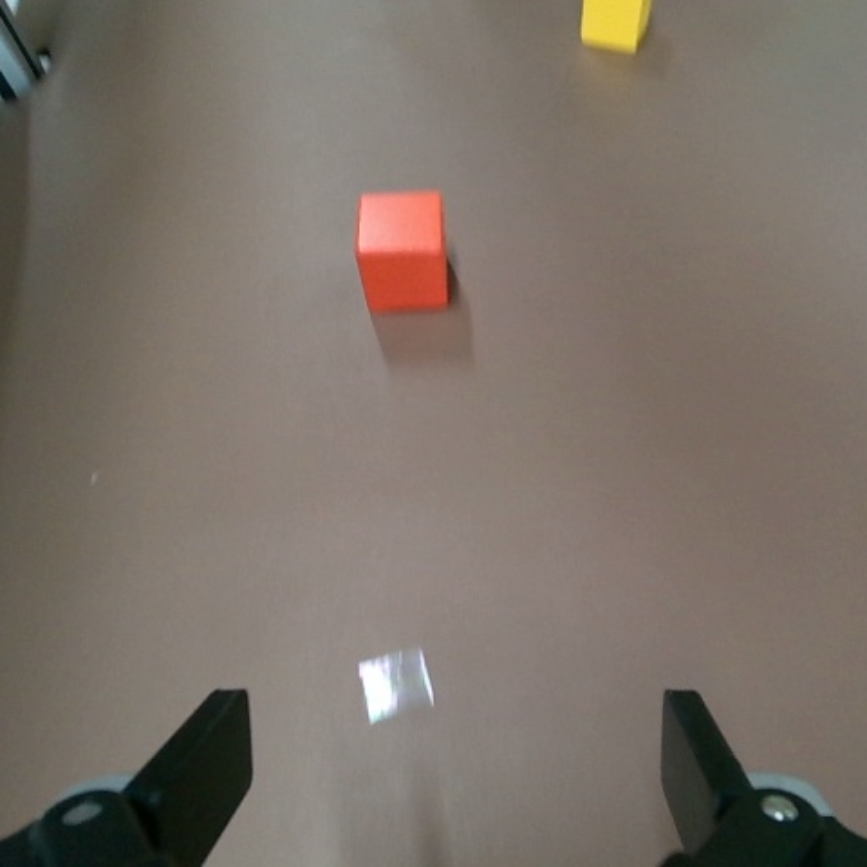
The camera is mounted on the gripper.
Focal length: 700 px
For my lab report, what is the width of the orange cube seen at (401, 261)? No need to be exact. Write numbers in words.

Fifty millimetres

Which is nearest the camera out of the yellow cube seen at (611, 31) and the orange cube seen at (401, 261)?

The orange cube

